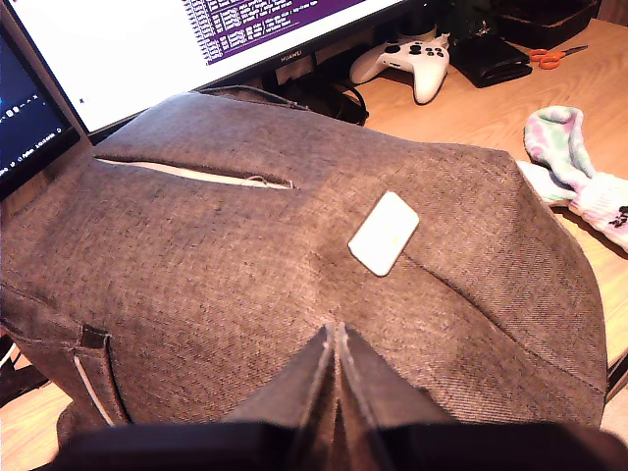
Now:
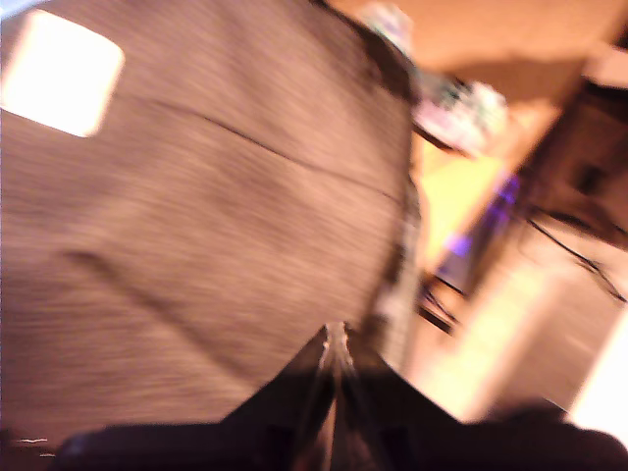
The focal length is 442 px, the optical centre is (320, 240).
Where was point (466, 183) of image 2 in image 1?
[612, 274]
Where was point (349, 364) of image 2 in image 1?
on the gripper
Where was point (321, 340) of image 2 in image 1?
on the gripper
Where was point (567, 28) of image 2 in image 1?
out of view
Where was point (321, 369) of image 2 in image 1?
on the gripper
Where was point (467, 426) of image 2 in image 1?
on the gripper
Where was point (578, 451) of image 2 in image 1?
on the gripper
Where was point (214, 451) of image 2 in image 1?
on the gripper
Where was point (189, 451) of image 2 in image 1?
on the gripper
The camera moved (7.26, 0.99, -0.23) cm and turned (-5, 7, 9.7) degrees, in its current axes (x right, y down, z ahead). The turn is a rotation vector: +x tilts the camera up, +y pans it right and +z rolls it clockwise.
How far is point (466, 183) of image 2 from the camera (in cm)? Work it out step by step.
Same point in image 1: (612, 274)
Lens distortion: small
Corrected for the turn = (612, 274) rotated by (5, -7, -9.7) degrees = (539, 193)
Disparity in x = 539 - 466 = 73 px
Pixels from centre = 539 - 320 = 219 px
Depth = (focal length * move right - pixels from centre * move ahead) / disparity = (442 * 7.26 - 219 * (-0.23)) / 73 = (3208.92 - (-50.37)) / 73 = 3259.29 / 73 = 44.6 cm
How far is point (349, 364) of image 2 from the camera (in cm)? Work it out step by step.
Same point in image 1: it moves with the camera, so can't triangulate
Depth: about 10.3 cm
